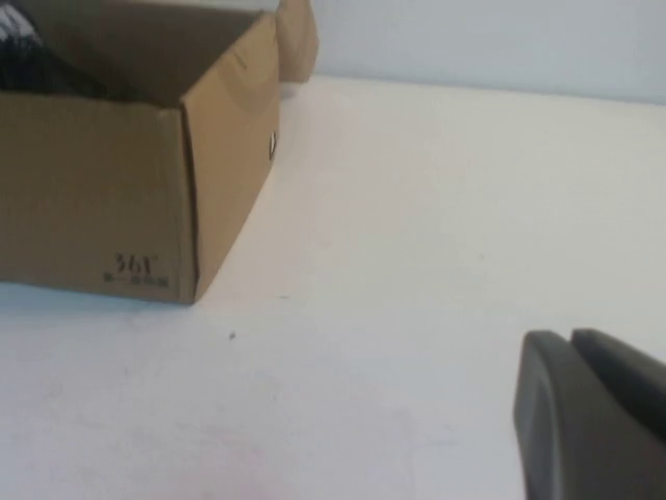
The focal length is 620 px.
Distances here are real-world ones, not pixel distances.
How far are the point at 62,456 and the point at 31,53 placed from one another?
12.25 inches

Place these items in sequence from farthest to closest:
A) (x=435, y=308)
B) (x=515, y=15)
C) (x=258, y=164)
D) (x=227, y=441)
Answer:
(x=515, y=15) → (x=258, y=164) → (x=435, y=308) → (x=227, y=441)

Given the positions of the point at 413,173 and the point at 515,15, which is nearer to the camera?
the point at 413,173

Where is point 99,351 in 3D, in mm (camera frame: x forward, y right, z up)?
(318, -113, -48)

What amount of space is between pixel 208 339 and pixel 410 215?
185mm

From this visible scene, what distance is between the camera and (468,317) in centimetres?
35.4

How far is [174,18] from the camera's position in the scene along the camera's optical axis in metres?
0.48

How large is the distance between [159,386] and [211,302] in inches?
2.70

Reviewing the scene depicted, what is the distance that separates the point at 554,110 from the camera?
0.64 meters

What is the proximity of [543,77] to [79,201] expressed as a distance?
550 millimetres

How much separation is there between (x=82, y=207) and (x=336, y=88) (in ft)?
1.26

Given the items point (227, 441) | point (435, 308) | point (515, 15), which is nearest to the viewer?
point (227, 441)

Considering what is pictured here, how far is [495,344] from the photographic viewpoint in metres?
0.34

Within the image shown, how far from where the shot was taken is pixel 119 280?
0.37m

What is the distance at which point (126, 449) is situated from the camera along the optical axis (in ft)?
0.88

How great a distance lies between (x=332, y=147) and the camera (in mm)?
538

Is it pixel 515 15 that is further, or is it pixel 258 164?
pixel 515 15

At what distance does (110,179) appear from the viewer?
32.8cm

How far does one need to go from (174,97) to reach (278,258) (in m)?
0.20

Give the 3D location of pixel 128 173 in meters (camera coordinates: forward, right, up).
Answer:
(0.324, -0.101, 0.043)

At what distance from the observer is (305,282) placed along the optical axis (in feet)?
1.22

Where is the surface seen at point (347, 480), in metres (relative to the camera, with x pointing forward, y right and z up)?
(0.260, 0.009, -0.092)
